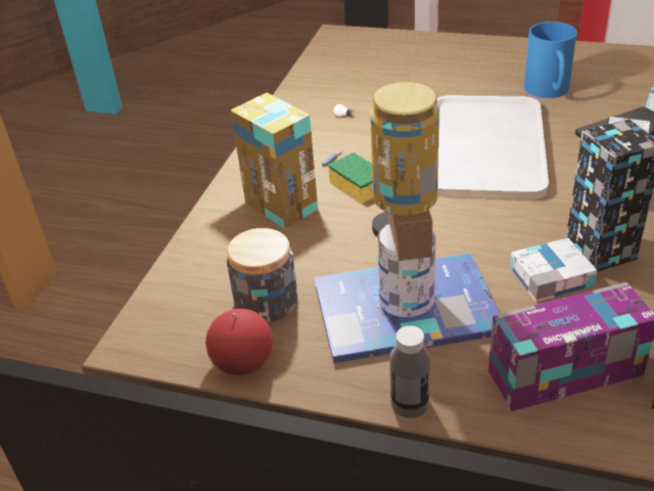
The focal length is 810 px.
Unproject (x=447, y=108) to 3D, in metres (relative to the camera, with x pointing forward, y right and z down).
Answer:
(1.489, 0.221, -0.251)

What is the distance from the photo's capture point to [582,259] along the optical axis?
1.100 meters

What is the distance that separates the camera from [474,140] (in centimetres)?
139.9

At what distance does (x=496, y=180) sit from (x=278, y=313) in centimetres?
45.1

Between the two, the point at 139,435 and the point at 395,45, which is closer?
the point at 139,435

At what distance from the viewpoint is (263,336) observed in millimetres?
984

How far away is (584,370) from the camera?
3.066 ft

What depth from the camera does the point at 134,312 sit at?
1120 millimetres

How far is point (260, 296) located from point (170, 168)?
1814 mm

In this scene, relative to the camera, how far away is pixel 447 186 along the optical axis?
51.11 inches

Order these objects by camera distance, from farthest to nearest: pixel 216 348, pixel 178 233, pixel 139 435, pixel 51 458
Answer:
pixel 178 233 → pixel 216 348 → pixel 51 458 → pixel 139 435

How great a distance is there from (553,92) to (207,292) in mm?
764

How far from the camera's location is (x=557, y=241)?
113.2cm

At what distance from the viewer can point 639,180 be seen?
104.1 cm

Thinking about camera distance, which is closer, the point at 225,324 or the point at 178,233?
the point at 225,324

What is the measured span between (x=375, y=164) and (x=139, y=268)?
5.149 feet

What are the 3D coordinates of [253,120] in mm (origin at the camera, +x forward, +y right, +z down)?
(1170, -105, -181)
